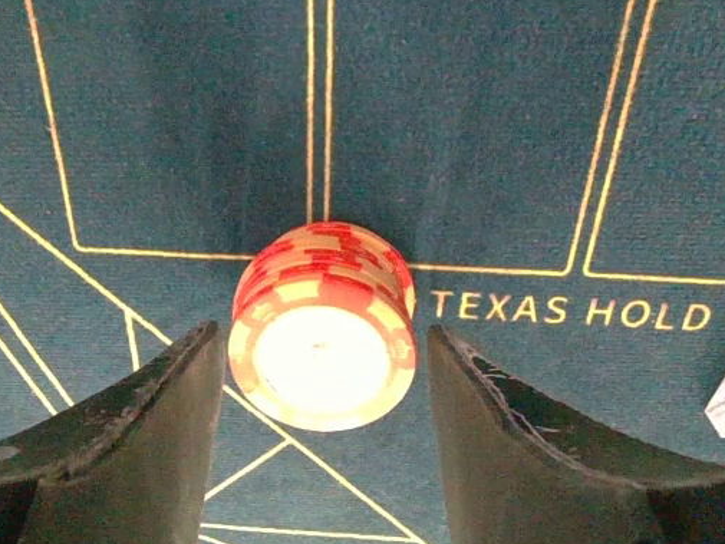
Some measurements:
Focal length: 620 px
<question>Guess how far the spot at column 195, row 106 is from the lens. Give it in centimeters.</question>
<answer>13.4</answer>
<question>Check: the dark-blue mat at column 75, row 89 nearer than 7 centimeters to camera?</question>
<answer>no</answer>
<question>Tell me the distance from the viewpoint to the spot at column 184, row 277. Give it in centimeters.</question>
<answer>15.5</answer>
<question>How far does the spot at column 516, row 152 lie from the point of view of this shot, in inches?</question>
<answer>5.4</answer>
